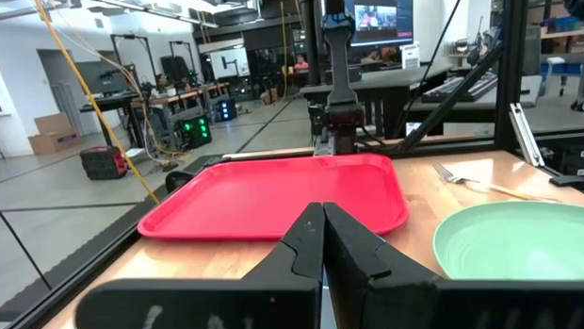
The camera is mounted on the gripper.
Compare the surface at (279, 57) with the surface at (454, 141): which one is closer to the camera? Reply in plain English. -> It's the surface at (454, 141).
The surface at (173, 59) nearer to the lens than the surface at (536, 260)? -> No
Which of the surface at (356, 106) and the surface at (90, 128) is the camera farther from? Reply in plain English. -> The surface at (90, 128), it's more distant.
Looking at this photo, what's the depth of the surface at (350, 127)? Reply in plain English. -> 75.4 centimetres from the camera.
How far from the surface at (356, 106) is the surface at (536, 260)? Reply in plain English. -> Close to 46.6 centimetres.
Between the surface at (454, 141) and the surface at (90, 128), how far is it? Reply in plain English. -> Estimated: 670.2 centimetres.
